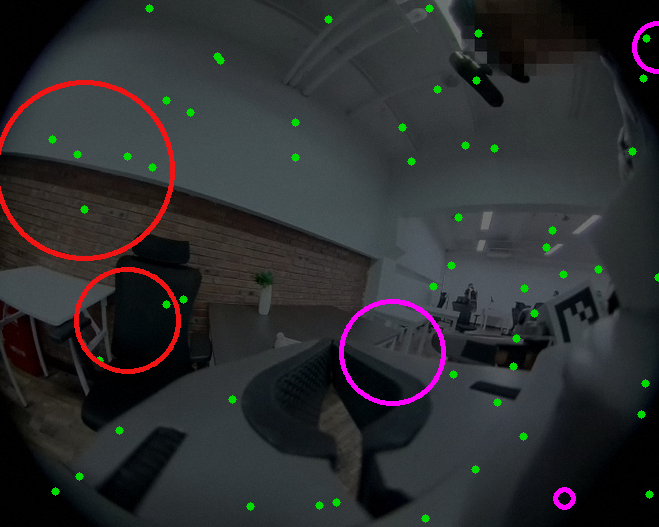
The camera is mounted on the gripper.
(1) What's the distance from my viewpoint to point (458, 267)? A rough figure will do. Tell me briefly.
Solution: The z-distance from the camera to point (458, 267) is 5.3 m.
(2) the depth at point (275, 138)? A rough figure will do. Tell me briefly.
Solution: Seen from the camera, point (275, 138) lies at a depth of 1.0 m.
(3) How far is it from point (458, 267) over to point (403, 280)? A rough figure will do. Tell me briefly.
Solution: As the crow flies, point (458, 267) to point (403, 280) is 4.2 m.
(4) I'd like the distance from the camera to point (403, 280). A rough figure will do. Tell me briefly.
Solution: From where the picture was taken, point (403, 280) is about 3.2 m away.
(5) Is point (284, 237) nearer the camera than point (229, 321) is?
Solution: no
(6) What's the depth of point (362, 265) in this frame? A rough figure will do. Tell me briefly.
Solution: The camera sees point (362, 265) at a depth of 2.1 m.
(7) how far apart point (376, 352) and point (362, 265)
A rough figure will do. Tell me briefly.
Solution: The Euclidean distance from point (376, 352) to point (362, 265) measures 2.1 m.
